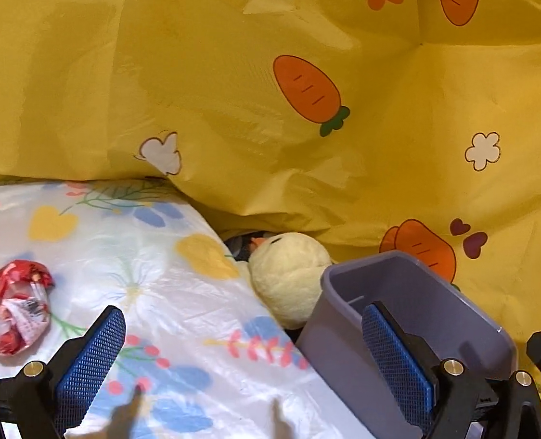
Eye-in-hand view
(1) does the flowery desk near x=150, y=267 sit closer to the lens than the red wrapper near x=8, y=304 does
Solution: No.
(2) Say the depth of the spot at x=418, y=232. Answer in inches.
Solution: Maybe 17.6 in.
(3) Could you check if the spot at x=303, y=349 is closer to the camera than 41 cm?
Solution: Yes.
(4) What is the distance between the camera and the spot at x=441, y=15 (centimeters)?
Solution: Roughly 33.3 cm from the viewpoint.
